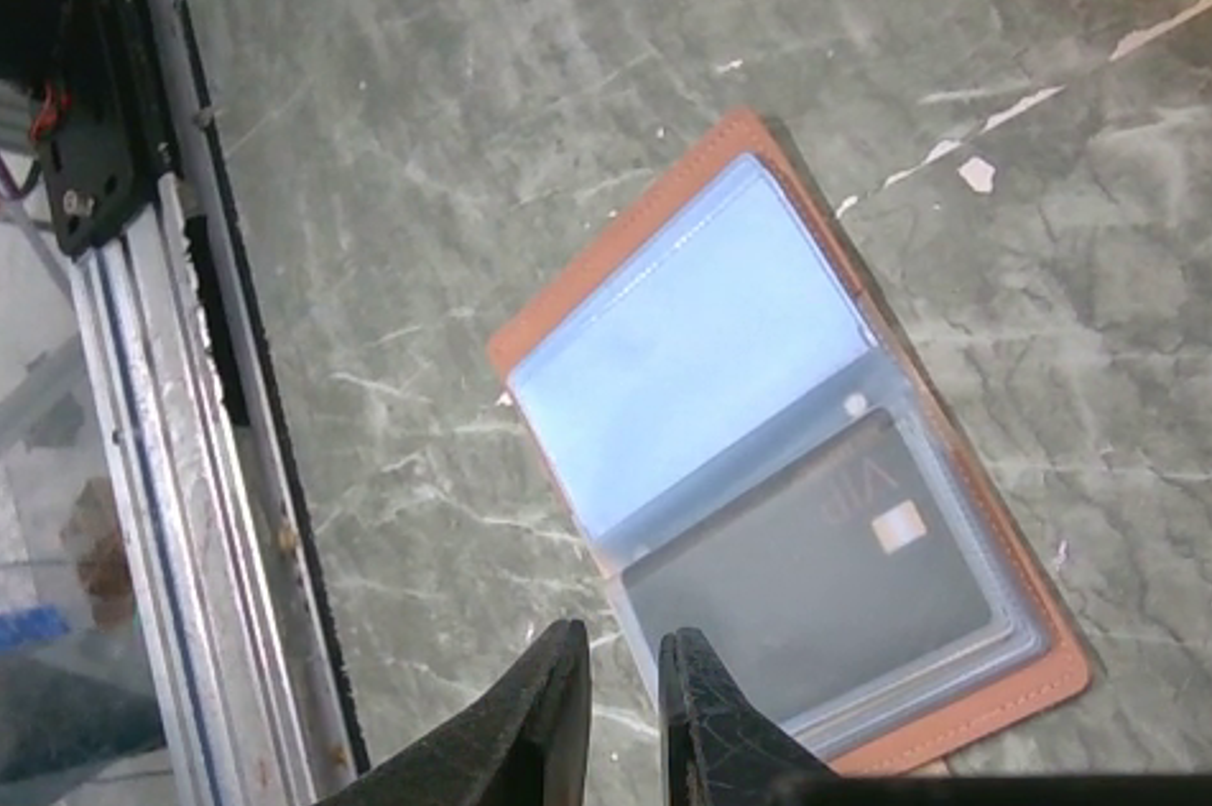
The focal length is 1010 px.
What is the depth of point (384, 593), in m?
0.341
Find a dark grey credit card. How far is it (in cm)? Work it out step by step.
Position in the image: (827, 580)
Endpoints: (751, 493), (854, 687)
Size in pixels = √((854 - 751)² + (687 - 493)²) = 220 px
Real size ≈ 5.2 cm
Depth = focal length × real size / size in pixels = 1010 × 5.2 / 220 = 23.9 cm
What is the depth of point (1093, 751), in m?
0.213
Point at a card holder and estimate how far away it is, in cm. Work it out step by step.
Position in the image: (771, 483)
Endpoints: (607, 583), (928, 388)
Size in pixels = √((928 - 607)² + (583 - 388)²) = 376 px
Real size ≈ 9.8 cm
Depth = focal length × real size / size in pixels = 1010 × 9.8 / 376 = 26.3 cm
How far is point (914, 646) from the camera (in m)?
0.222
